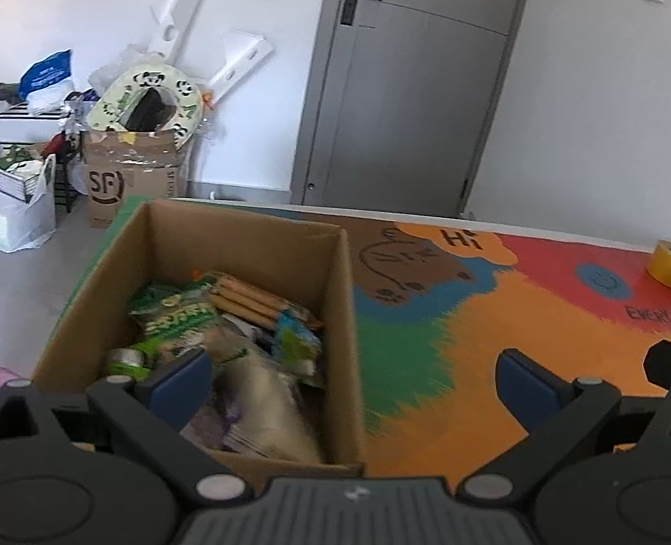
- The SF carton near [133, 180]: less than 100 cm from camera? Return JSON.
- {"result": false}
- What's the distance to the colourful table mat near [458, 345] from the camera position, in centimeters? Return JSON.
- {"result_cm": 41.8}
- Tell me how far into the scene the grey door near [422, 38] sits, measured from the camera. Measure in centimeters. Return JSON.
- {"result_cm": 177.7}
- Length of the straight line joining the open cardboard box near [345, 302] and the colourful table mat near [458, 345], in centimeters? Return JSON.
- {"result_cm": 18.6}
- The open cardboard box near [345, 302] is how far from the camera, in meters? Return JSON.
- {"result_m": 0.277}
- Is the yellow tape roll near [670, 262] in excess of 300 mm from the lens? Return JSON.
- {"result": true}
